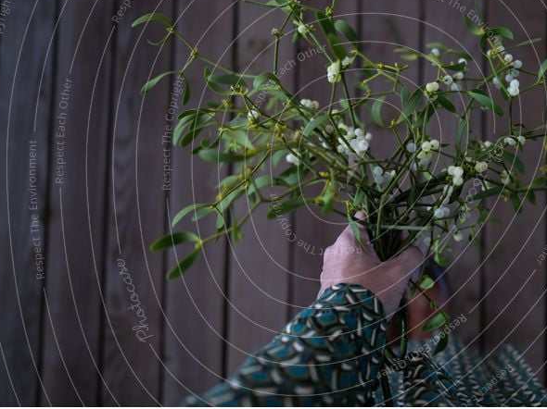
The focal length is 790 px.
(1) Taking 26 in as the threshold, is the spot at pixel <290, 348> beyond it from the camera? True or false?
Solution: True
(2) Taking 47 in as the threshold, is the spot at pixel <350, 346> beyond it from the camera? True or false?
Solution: False
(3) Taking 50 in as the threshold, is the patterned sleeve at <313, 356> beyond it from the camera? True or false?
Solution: False
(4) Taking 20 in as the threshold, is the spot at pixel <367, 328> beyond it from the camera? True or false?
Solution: True
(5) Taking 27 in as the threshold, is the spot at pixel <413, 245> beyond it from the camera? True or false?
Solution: True
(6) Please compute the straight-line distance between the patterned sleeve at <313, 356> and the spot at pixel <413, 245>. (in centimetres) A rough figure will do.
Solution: Approximately 26 cm.
